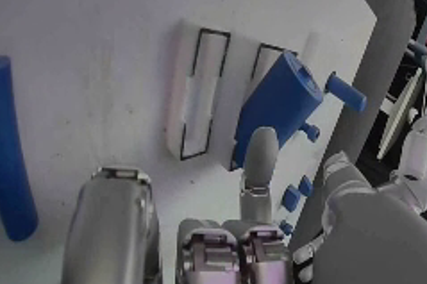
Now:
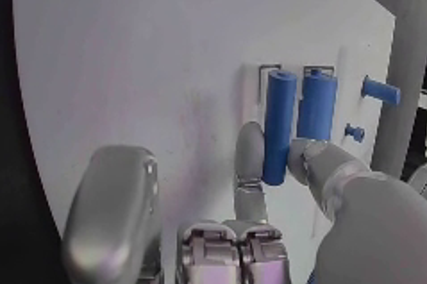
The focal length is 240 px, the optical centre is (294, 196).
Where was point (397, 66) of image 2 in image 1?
[367, 70]
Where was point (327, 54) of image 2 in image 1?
[294, 36]
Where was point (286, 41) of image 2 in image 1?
[245, 7]
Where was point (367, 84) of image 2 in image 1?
[332, 81]
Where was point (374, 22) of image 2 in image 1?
[354, 17]
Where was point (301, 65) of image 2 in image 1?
[257, 40]
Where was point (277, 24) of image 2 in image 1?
out of view
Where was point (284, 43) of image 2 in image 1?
[242, 8]
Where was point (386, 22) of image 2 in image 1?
[367, 21]
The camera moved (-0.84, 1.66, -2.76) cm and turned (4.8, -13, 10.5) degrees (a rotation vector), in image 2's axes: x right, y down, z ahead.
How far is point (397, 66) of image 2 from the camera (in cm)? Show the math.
In image 1: (367, 70)
Lens distortion: too large to triangulate
Estimated depth ≈ 38.0 cm
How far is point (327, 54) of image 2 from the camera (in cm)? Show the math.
In image 1: (294, 36)
Lens distortion: too large to triangulate
Estimated depth ≈ 19.8 cm
